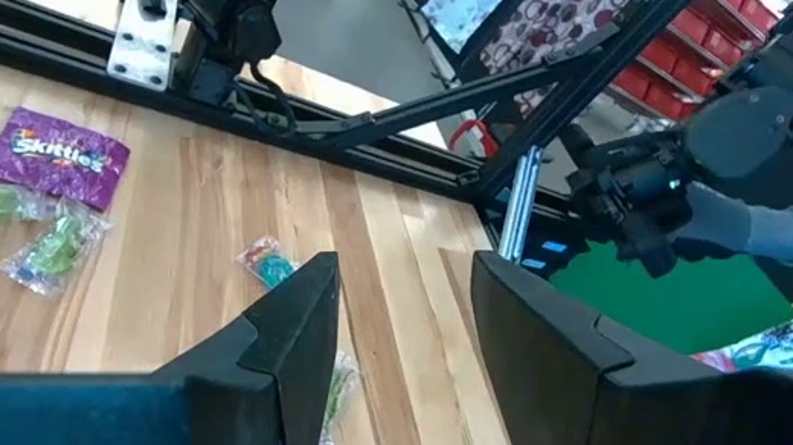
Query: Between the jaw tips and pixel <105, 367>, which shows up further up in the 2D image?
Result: the jaw tips
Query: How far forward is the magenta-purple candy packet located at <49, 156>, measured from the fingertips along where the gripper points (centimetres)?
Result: about 24.5 cm
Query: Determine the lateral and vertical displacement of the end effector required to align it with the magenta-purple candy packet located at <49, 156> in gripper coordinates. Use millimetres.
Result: left by 240 mm; down by 43 mm
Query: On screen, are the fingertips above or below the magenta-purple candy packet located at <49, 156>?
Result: below
